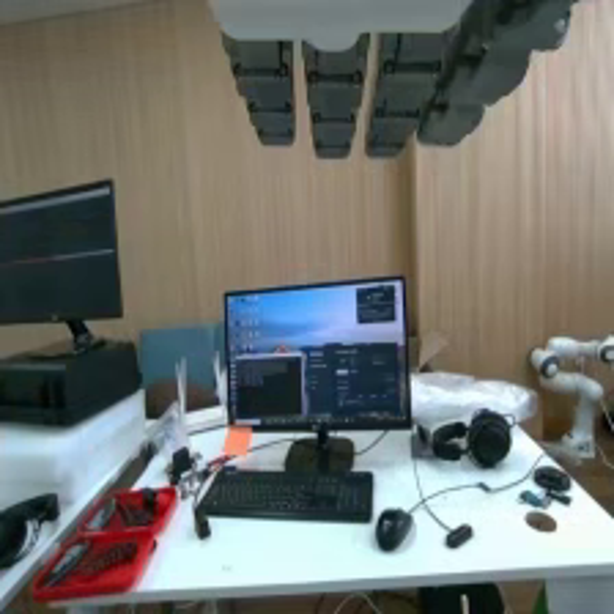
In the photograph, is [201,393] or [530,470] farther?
[201,393]

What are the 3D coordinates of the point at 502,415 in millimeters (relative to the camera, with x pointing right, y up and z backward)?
(566, -243, -1101)

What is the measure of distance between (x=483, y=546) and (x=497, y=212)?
6.834ft

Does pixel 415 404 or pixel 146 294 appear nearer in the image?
pixel 415 404

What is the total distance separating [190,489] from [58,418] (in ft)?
1.377

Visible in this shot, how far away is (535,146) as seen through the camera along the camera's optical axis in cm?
245.0

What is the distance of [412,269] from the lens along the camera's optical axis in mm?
2622

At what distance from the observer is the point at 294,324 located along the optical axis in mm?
1107

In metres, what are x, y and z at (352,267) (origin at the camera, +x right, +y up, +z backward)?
(0.302, 0.213, -2.759)

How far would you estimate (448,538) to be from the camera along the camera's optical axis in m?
0.785

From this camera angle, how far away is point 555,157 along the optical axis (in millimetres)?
2467

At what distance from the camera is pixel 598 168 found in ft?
8.150

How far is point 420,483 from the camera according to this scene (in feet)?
3.187

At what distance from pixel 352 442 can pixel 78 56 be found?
3.001m

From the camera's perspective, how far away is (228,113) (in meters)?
2.727

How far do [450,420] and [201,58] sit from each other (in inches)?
101.21

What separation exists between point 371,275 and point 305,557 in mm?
2099

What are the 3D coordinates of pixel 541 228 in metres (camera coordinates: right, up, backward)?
(1.530, 0.385, -2.476)

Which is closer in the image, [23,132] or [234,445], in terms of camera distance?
[234,445]

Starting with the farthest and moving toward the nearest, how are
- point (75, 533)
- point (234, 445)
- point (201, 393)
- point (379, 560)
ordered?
point (201, 393) > point (234, 445) > point (75, 533) > point (379, 560)

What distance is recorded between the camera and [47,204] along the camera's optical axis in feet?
4.033

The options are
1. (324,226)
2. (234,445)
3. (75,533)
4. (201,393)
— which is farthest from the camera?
(324,226)

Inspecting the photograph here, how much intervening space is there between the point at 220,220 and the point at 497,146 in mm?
1943
